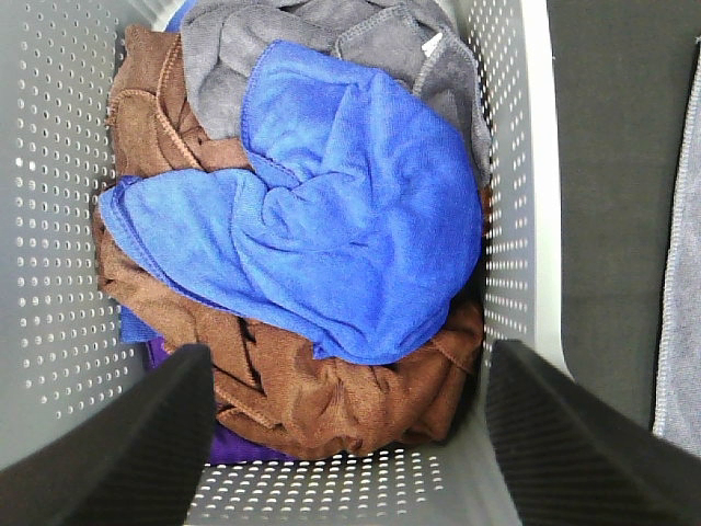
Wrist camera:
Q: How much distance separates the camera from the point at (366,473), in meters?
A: From where the picture was taken, the point at (366,473) is about 0.325 meters away.
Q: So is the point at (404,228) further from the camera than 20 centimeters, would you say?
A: yes
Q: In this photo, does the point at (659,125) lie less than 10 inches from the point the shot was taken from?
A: no
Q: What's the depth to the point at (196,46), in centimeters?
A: The depth of the point at (196,46) is 33.4 centimeters.
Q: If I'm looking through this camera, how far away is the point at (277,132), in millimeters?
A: The depth of the point at (277,132) is 338 millimeters.
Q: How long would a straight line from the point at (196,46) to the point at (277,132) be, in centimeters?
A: The distance separating the point at (196,46) and the point at (277,132) is roughly 7.1 centimeters.
